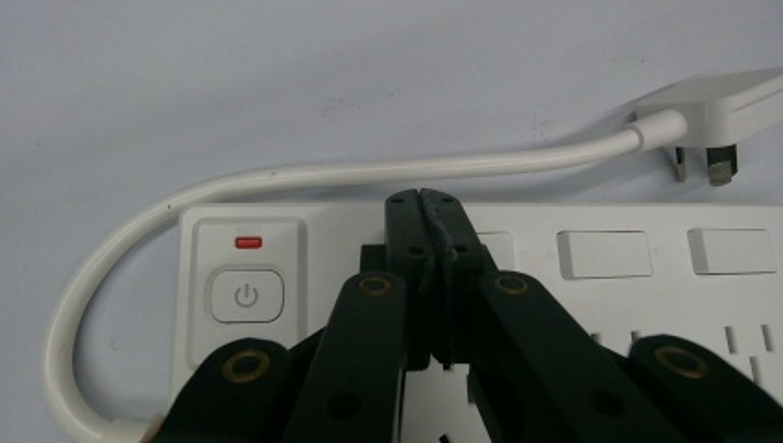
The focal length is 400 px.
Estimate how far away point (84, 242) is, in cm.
12.3
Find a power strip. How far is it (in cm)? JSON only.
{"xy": [650, 270], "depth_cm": 11.8}
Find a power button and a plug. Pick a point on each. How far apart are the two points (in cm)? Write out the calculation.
Power button: at (246, 294), depth ≈ 10.1 cm
Plug: at (730, 104), depth ≈ 12.2 cm
Offset in the image plane ≈ 15.1 cm
Depth offset = 12.2 − 10.1 = 2.1 cm
Total distance = √(offset in the image plane² + depth offset²) = √(15.1² + 2.1²) = 15.2 cm
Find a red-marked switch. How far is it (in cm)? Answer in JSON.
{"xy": [246, 242], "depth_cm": 10.4}
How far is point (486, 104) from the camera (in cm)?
15.1
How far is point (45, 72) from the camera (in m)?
0.131
